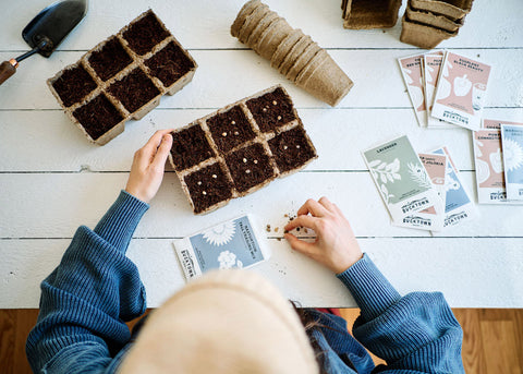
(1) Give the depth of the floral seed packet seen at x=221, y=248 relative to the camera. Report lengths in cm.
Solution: 61.0
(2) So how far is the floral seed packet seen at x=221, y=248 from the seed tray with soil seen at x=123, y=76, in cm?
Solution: 24.1
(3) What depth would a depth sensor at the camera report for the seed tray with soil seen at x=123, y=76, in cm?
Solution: 61.3
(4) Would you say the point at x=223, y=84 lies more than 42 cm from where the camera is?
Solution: Yes
